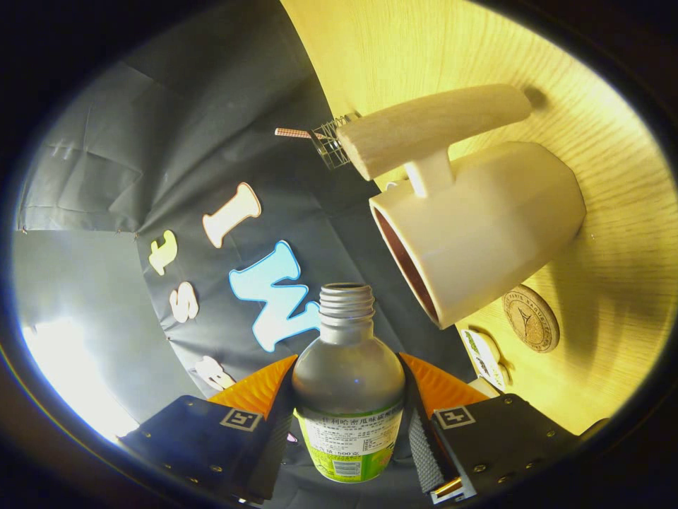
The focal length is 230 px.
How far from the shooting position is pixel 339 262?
66.2 cm

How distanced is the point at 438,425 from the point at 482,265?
0.236 ft

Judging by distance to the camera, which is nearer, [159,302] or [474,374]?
[474,374]

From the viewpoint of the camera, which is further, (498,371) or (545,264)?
(498,371)

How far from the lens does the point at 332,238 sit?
67.1 cm

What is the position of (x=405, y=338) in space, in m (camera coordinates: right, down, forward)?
(0.187, 0.273, 0.597)

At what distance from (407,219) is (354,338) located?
0.07 metres

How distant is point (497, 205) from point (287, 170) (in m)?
0.76

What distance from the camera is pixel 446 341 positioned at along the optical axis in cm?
56.5

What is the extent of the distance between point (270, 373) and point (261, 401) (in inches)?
1.13

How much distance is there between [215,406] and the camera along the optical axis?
2.50 inches

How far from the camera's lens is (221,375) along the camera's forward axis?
2.580 ft

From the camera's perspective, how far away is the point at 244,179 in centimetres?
78.2

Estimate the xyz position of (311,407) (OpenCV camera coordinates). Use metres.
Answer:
(-0.015, 0.087, 0.091)

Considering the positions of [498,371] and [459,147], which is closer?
[459,147]

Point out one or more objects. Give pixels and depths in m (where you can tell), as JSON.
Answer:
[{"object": "cup", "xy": [481, 230], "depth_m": 0.077}, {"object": "worktop", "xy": [626, 283]}, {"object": "bottle", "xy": [348, 382], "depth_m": 0.090}, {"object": "round coaster", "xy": [530, 318], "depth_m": 0.148}]

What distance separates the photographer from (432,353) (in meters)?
0.57

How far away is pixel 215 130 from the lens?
699mm
